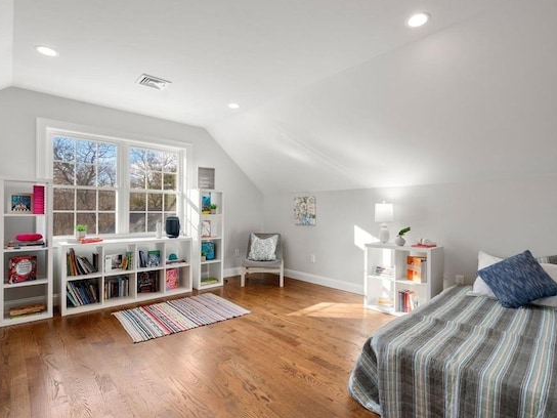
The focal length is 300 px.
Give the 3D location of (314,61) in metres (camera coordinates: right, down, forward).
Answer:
(0.32, -1.27, 2.59)

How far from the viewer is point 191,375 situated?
2.18 m

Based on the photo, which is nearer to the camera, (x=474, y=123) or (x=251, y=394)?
(x=251, y=394)

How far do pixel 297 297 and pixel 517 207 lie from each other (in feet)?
8.88

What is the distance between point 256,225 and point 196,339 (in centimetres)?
298

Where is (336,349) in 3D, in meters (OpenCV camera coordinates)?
(0.50, 1.20, 2.51)

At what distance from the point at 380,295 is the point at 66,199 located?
409 centimetres

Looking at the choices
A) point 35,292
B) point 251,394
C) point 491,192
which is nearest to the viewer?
point 251,394

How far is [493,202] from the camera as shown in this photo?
2983 mm

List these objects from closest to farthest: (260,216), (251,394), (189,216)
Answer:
(251,394) < (189,216) < (260,216)

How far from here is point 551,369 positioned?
1390 mm

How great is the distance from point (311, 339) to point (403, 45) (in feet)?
8.50

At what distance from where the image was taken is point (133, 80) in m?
3.18

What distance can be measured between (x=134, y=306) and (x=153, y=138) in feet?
7.46

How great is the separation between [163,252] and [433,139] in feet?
11.7

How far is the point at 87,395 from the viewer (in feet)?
6.45

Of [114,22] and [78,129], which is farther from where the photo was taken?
[78,129]

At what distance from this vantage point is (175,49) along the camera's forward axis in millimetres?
2507

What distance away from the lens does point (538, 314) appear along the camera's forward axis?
7.05 ft

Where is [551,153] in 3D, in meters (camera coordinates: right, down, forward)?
(2.40, -0.49, 2.49)

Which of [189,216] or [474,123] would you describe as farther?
[189,216]

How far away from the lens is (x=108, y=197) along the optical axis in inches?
164

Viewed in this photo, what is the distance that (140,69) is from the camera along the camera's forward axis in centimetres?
290
